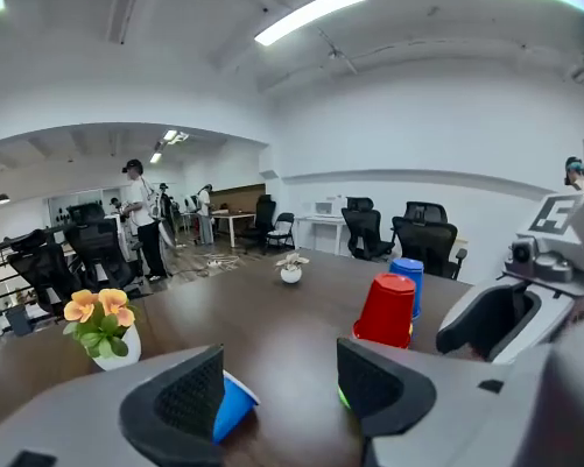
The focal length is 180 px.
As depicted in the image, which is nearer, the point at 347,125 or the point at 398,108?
the point at 398,108

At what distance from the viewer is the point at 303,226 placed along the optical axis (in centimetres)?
332.0

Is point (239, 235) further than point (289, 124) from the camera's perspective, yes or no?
Yes

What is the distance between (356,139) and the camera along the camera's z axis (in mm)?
2388

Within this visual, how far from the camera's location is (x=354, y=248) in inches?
88.55

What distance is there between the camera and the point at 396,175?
2213mm

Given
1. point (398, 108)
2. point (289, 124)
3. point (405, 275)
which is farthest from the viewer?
point (289, 124)

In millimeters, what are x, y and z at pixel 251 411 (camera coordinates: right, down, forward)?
(-46, 216, 148)

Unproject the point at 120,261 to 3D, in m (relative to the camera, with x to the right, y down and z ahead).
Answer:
(-1.502, 0.205, 1.138)

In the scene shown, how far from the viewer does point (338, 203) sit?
98.78 inches

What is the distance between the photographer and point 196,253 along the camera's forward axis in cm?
335.6

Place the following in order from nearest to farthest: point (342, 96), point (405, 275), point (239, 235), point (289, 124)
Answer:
1. point (405, 275)
2. point (342, 96)
3. point (289, 124)
4. point (239, 235)

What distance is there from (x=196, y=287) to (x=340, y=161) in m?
2.679

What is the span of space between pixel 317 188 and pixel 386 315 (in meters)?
2.990

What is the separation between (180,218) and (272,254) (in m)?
3.453

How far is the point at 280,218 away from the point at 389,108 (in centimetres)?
248.8

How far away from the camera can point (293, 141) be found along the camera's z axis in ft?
9.995

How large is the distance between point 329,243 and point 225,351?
9.591 feet

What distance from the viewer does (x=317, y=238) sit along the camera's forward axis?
3.198 m

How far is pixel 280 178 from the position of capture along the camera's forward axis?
3.372m

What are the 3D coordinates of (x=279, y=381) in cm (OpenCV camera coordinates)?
(-1.5, 20.8, 19.7)

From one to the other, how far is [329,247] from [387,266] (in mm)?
2436

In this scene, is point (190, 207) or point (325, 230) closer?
point (325, 230)
